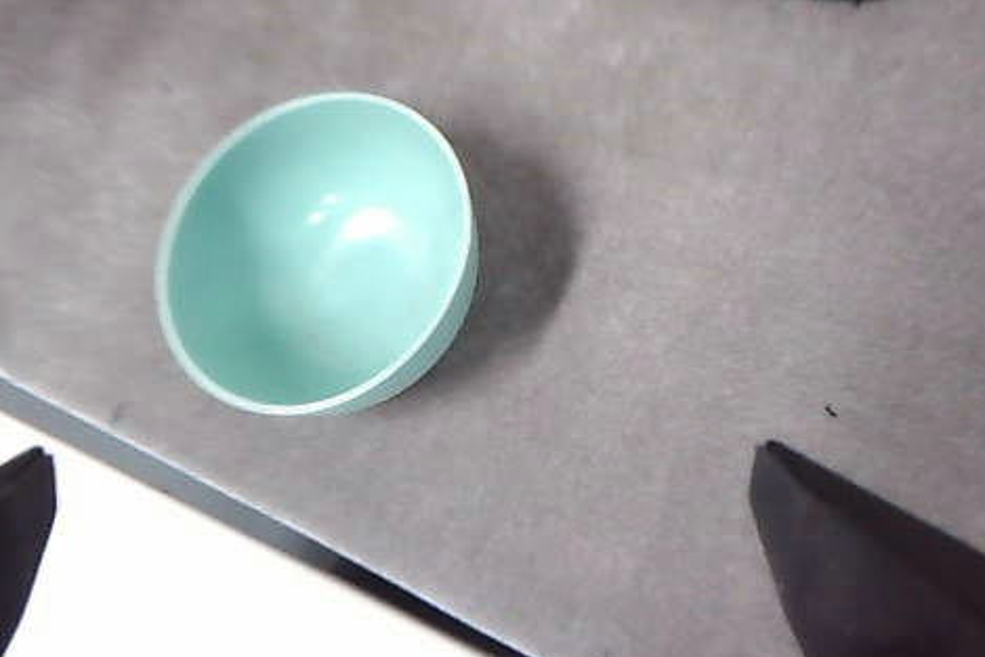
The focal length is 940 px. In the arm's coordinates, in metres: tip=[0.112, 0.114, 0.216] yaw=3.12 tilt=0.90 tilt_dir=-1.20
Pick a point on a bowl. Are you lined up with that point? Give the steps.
Bowl: pixel (318, 255)
Going straight down, the gripper lands at: (684, 606)
Error right in the picture ≈ -0.125 m
Error up in the picture ≈ 0.133 m
Picture right, in the arm's axes = (cos(yaw), sin(yaw)) = (cos(3.12), sin(3.12)) = (-1.000, 0.022)
Picture up, in the arm's axes = (-sin(yaw), cos(yaw)) = (-0.022, -1.000)
Move = error right * picture right + error up * picture up = -0.125 * (-1.000, 0.022) + 0.133 * (-0.022, -1.000) = (0.122, -0.136) m
Target = tip + move = (0.112, 0.114) + (0.122, -0.136) = (0.234, -0.022) m
Distance to move = sqrt(0.122^2 + (-0.136)^2) = 0.183 m
Lined up (within 0.02 m)? 0.183 >= 0.02, so no
